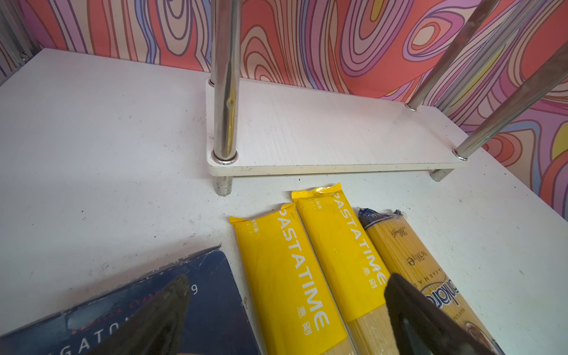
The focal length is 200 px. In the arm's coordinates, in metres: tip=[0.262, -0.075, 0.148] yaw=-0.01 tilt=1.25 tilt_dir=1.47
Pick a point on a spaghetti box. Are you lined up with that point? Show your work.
Spaghetti box: at (217, 330)
Going straight down, the gripper lands at: (256, 322)
Error right in the picture ≈ -0.026 m
Error up in the picture ≈ -0.005 m
Picture right, in the arm's axes = (cos(yaw), sin(yaw)) = (cos(-0.01), sin(-0.01)) = (1.000, -0.010)
Picture up, in the arm's axes = (-sin(yaw), cos(yaw)) = (0.010, 1.000)
Move = error right × picture right + error up × picture up = -0.026 × (1.000, -0.010) + (-0.005) × (0.010, 1.000) = (-0.026, -0.005) m
Target = tip + move = (0.262, -0.075) + (-0.026, -0.005) = (0.236, -0.080) m
Length of the move = √((-0.026)² + (-0.005)²) = 0.026 m
Lined up (within 0.02 m)? 0.026 ≥ 0.02, so no
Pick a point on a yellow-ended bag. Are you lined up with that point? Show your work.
Yellow-ended bag: at (302, 327)
Going straight down, the gripper lands at: (256, 322)
Error right in the picture ≈ 0.050 m
Error up in the picture ≈ 0.004 m
Picture right, in the arm's axes = (cos(yaw), sin(yaw)) = (cos(-0.01), sin(-0.01)) = (1.000, -0.010)
Picture up, in the arm's axes = (-sin(yaw), cos(yaw)) = (0.010, 1.000)
Move = error right × picture right + error up × picture up = 0.050 × (1.000, -0.010) + 0.004 × (0.010, 1.000) = (0.050, 0.004) m
Target = tip + move = (0.262, -0.075) + (0.050, 0.004) = (0.312, -0.071) m
Length of the move = √(0.050² + 0.004²) = 0.050 m
Lined up (within 0.02 m)? 0.050 ≥ 0.02, so no
